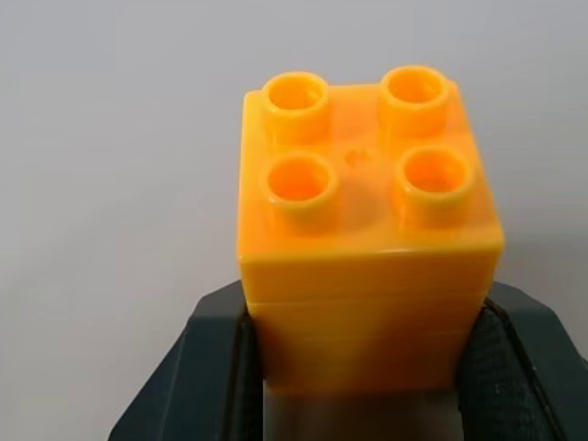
Is point (x=429, y=230) at less than 100 mm from the camera? Reply YES or NO.
Answer: YES
Could you estimate how far point (x=331, y=256) is from the camera, in millimeters?
Answer: about 70 mm
So how far away from us is the orange-yellow cube located at (x=364, y=247) in this picture, in millimeters?
Answer: about 70 mm
Looking at this photo, what's the depth of point (x=206, y=363), in millimeters?
Answer: about 70 mm
Depth to point (x=436, y=394), please. Report lengths in millimeters.
Answer: about 88 mm
